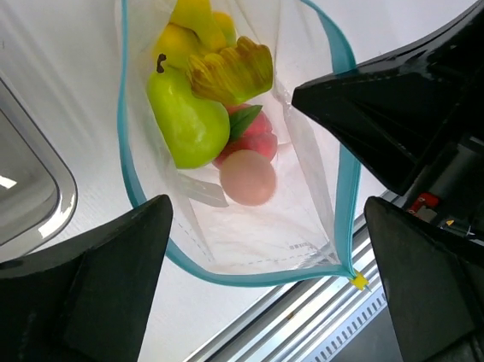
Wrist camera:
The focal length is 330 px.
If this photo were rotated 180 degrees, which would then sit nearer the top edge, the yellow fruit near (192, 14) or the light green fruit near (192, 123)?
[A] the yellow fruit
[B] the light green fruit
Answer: [B] the light green fruit
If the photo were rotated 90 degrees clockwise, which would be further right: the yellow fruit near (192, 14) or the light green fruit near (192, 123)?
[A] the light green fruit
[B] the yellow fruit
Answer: [B] the yellow fruit
